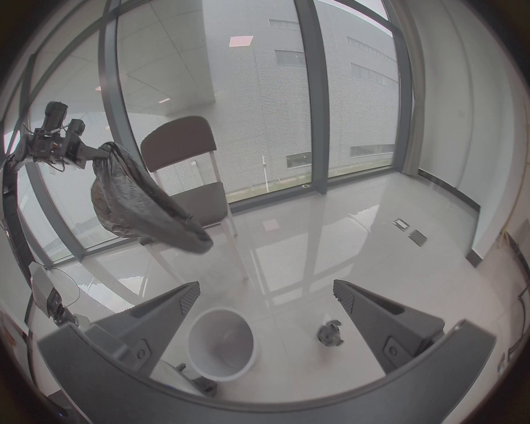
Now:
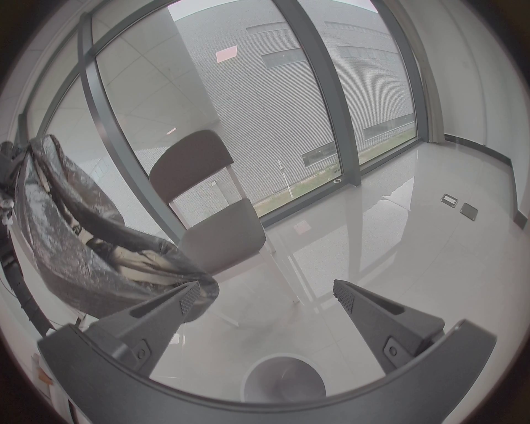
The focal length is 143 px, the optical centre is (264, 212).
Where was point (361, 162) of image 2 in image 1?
[333, 175]
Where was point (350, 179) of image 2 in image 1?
[317, 187]
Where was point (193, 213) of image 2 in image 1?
[171, 185]
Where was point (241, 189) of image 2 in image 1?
[218, 174]
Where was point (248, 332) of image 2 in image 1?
[200, 298]
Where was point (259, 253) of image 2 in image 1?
[219, 225]
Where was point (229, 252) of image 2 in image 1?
[196, 218]
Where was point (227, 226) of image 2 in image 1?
[199, 201]
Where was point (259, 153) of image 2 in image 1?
[242, 145]
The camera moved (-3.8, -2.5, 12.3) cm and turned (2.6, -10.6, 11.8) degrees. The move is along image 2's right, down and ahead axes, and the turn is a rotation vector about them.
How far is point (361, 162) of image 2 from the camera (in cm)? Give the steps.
Same point in image 1: (333, 175)
Lens distortion: too large to triangulate
Depth by eye ≈ 114.6 cm
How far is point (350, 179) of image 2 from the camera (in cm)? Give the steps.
Same point in image 1: (317, 187)
Lens distortion: too large to triangulate
Depth by eye ≈ 110.5 cm
